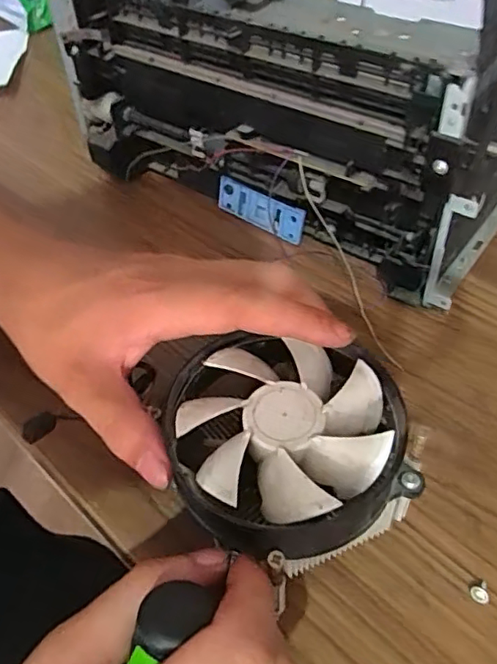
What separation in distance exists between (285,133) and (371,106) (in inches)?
2.26

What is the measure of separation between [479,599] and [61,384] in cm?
19.5

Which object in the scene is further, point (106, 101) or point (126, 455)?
point (106, 101)

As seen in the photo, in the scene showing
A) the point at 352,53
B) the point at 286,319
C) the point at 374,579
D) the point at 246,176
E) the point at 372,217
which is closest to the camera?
the point at 286,319

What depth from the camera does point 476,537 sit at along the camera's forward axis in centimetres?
25.9

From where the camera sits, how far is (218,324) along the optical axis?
22.8 cm

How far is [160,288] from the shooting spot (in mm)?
234

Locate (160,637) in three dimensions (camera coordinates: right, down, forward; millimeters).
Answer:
(-25, 85, 167)

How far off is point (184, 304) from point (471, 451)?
0.533ft

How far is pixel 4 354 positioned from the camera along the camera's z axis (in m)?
0.331

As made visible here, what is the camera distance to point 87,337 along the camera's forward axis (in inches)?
9.48

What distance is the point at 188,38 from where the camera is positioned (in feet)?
1.094

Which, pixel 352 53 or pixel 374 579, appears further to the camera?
pixel 352 53

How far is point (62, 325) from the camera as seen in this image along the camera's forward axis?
9.60 inches

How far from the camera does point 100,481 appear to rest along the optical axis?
0.285 metres

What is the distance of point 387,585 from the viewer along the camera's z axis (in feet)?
0.811

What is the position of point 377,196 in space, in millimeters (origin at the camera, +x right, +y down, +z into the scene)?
(75, -79, 330)

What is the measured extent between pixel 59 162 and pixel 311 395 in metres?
0.351

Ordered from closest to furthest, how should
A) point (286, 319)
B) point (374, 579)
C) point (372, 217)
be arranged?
point (286, 319), point (374, 579), point (372, 217)

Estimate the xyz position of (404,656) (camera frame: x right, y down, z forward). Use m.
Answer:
(0.061, 0.126, 0.230)

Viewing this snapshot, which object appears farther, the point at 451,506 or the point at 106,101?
the point at 106,101

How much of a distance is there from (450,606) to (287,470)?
0.096 m
